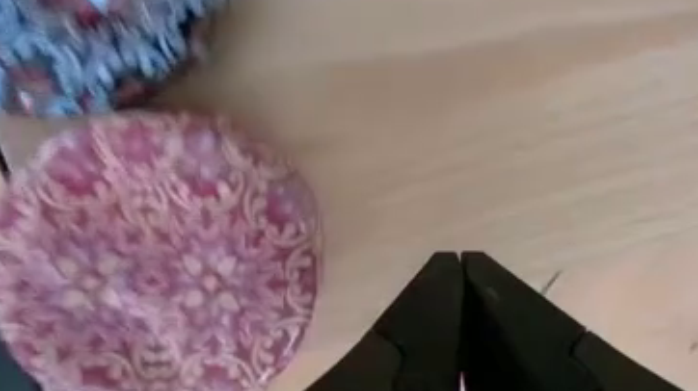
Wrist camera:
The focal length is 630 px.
Q1. How much more remote from the camera is the spot at pixel x=361, y=251 than the spot at pixel x=180, y=255 in cm?
A1. 4 cm

Q2. How much more remote from the camera is the pink holder located at x=151, y=251 than the spot at pixel x=334, y=390 in cm?
A2. 6 cm

Q3. How much more remote from the camera is the spot at pixel x=195, y=251 than the spot at pixel x=538, y=361 in cm?
A3. 5 cm

Q4. Give me the range from the camera to the spot at pixel x=62, y=359. Measure in cm.
A4. 13 cm

Q5. Depth estimate for the spot at pixel x=371, y=93, please. Measure in cm.
A5. 15 cm

Q6. Determine the distance from the spot at pixel x=538, y=361 to the pink holder located at x=151, y=251. Measure in cm.
A6. 8 cm

Q7. Estimate the true distance between the spot at pixel x=361, y=251 and the spot at pixel x=195, y=251. Measure in cm.
A7. 5 cm

Q8. Work out how far the spot at pixel x=62, y=359 is from the spot at pixel x=334, y=390. Measure in cm.
A8. 8 cm

